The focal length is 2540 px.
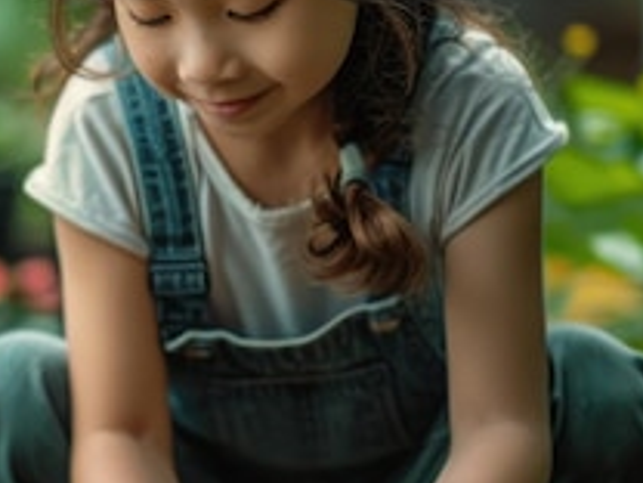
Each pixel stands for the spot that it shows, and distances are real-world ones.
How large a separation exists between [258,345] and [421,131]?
275 mm

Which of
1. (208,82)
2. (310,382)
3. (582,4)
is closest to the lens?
(208,82)

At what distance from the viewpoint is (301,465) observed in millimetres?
2677

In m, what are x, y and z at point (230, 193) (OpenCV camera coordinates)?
(-0.09, -0.05, 2.54)

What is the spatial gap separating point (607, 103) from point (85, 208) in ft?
3.27

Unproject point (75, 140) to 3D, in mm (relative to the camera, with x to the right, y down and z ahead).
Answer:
(-248, -102, 2562)

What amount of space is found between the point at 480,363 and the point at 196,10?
464 millimetres

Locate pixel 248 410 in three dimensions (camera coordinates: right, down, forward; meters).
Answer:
(-0.08, 0.18, 2.65)

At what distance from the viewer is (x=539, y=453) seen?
239cm

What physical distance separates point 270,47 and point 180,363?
532 mm

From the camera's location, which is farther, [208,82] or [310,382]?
[310,382]

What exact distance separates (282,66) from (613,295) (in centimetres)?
258

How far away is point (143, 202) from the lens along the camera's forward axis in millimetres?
2537

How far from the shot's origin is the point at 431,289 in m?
2.60

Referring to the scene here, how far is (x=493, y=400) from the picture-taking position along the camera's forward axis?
2399mm

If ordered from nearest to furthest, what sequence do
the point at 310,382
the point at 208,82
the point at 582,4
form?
1. the point at 208,82
2. the point at 310,382
3. the point at 582,4

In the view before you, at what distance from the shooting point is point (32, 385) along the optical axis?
258 centimetres

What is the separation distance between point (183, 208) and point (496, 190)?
0.32m

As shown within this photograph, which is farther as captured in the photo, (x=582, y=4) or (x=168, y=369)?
(x=582, y=4)

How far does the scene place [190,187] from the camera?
100 inches

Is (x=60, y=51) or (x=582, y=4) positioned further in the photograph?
(x=582, y=4)

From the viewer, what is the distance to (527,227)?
2455mm

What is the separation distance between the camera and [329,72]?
2288mm
